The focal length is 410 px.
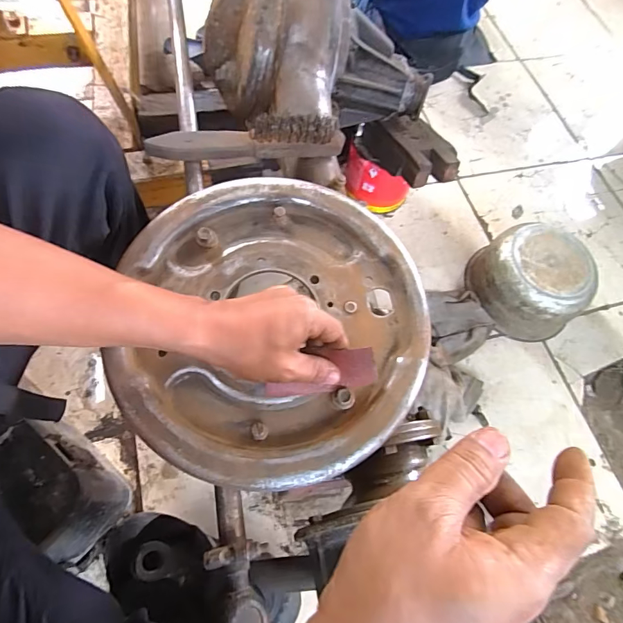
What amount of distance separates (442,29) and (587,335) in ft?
2.495

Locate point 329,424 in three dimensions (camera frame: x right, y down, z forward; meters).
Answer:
(0.016, 0.101, 0.362)

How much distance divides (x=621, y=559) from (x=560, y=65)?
1.206m

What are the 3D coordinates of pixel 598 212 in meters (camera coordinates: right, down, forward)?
(0.666, -0.229, 0.939)

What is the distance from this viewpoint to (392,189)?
33.20 inches

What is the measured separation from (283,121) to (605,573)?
82.1 centimetres

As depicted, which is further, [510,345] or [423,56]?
[423,56]

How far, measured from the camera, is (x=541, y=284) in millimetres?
723

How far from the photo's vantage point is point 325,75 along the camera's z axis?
1.846ft

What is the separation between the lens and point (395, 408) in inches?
14.12

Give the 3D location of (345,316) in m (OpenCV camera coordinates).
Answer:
(0.033, 0.005, 0.397)

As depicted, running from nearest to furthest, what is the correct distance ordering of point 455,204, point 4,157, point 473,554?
1. point 473,554
2. point 4,157
3. point 455,204

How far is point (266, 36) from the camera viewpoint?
0.538 metres

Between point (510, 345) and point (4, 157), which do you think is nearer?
point (4, 157)

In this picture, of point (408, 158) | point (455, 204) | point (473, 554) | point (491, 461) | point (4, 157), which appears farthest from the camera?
point (455, 204)

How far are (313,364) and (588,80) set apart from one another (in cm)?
128.4

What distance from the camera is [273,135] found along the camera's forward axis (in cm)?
48.8

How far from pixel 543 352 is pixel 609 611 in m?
0.419

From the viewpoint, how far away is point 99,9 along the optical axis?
830 millimetres

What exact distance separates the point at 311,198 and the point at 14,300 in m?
0.277

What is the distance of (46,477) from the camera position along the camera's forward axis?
0.441 metres

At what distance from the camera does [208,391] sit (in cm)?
36.8

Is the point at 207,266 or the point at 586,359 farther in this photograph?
the point at 586,359
